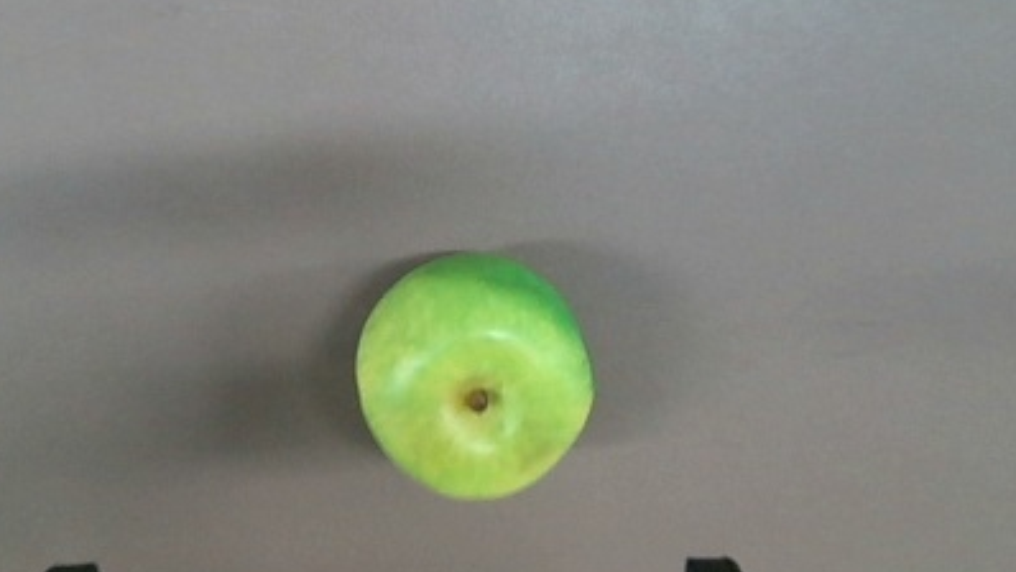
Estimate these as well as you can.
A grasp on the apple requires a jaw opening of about 79 millimetres.
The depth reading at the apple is 319 millimetres.
